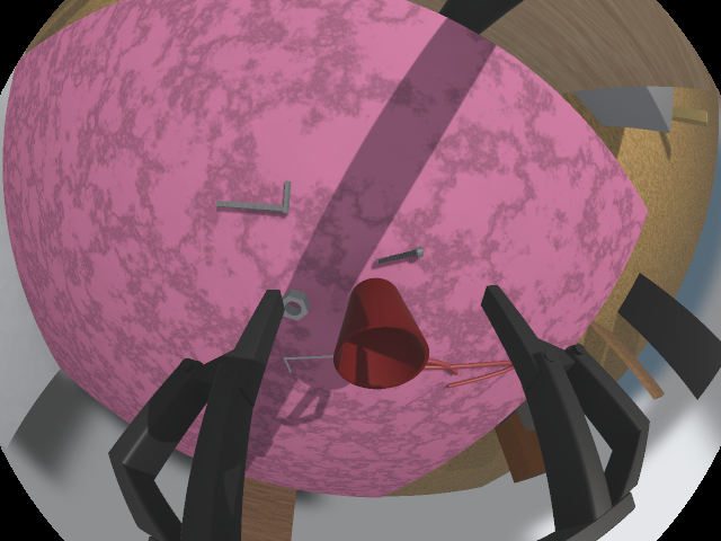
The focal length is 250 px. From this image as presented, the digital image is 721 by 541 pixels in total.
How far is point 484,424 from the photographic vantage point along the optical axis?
1.256ft

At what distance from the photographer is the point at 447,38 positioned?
0.135 metres

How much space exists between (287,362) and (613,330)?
2889mm

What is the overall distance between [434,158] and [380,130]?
5.0cm

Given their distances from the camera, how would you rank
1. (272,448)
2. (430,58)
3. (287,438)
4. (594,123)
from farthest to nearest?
(594,123) → (272,448) → (287,438) → (430,58)

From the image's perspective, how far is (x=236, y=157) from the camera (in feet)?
0.591

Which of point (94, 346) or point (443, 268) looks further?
point (94, 346)

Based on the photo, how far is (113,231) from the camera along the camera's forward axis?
201 millimetres

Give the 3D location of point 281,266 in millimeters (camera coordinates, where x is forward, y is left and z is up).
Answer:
(227, 75, 4)

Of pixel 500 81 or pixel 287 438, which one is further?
pixel 287 438

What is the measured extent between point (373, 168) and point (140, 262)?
0.948 feet

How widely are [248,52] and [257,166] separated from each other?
0.107 m

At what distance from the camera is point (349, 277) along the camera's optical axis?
0.764ft

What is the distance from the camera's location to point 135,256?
0.711ft

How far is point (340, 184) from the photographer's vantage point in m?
0.195

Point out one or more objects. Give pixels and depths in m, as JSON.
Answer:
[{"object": "cup", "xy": [381, 346], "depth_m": 0.220}, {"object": "hex key", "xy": [259, 205], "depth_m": 0.195}, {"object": "bolt", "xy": [402, 255], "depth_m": 0.217}, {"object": "nut", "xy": [293, 310], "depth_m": 0.242}]

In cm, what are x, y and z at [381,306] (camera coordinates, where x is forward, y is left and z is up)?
(17.9, -1.5, -2.6)

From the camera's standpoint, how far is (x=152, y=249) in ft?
0.702
